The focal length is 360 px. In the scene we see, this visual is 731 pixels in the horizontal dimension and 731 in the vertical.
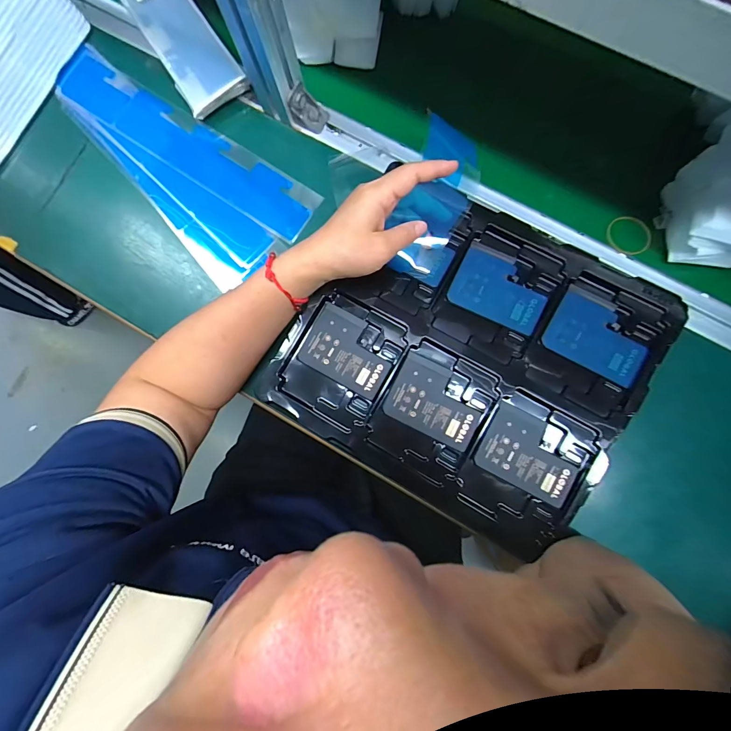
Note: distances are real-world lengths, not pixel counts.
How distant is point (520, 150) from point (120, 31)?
58.6 cm

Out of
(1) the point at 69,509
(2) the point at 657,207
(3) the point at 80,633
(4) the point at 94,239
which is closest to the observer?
(3) the point at 80,633

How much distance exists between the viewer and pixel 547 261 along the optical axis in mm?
350

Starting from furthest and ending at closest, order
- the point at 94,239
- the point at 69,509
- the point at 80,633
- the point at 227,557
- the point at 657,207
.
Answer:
the point at 94,239 → the point at 657,207 → the point at 227,557 → the point at 69,509 → the point at 80,633

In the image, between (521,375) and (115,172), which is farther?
(115,172)

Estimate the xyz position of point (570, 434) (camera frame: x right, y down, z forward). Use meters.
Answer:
(0.190, 0.064, 0.333)

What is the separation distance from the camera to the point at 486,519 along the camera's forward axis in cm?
33.4

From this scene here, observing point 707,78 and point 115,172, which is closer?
point 707,78

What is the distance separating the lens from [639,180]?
41.7cm

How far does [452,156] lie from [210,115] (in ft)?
0.98

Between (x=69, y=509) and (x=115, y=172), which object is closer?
(x=69, y=509)

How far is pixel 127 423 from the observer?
0.947 ft

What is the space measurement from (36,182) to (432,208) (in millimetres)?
488

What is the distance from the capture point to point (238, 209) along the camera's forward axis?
0.42 metres

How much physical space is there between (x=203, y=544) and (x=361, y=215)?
0.899 ft

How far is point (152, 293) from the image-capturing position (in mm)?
419

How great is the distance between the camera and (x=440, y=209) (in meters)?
0.34

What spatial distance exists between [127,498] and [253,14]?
1.331 ft

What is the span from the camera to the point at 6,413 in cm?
118.3

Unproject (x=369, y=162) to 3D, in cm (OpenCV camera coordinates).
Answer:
(0.4, -23.9, 42.3)

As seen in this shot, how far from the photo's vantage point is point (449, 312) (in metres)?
0.36

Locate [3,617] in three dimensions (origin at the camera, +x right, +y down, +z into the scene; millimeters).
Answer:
(-151, 105, 150)

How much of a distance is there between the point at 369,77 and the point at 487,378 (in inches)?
29.84
